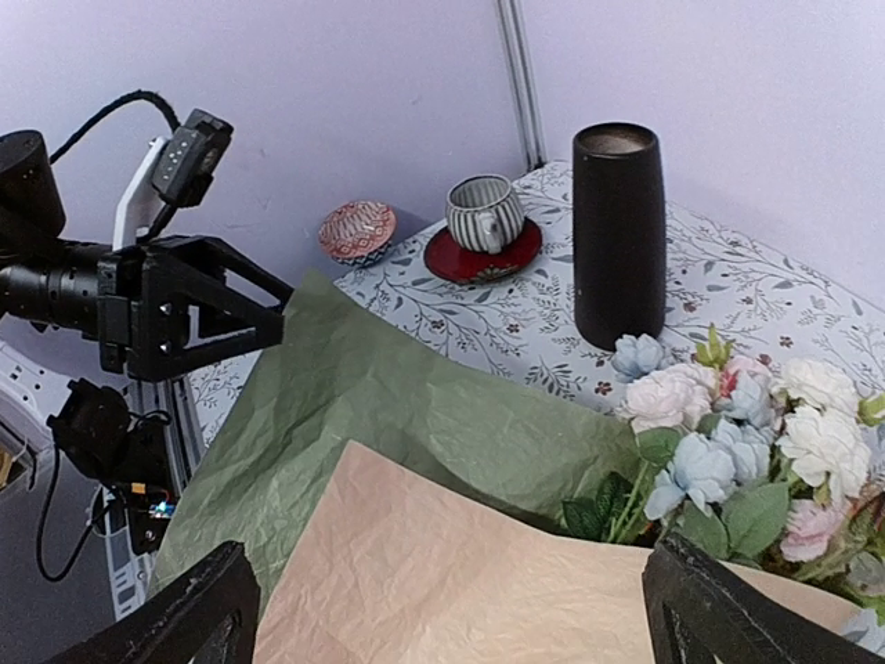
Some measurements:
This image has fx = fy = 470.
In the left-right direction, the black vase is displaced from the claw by 5.4 inches right.
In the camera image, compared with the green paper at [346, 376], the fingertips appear lower.
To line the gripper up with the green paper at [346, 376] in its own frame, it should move 2.7 inches left and 3.2 inches down.
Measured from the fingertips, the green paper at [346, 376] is 9.6 inches away.
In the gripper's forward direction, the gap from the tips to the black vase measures 11.5 inches.
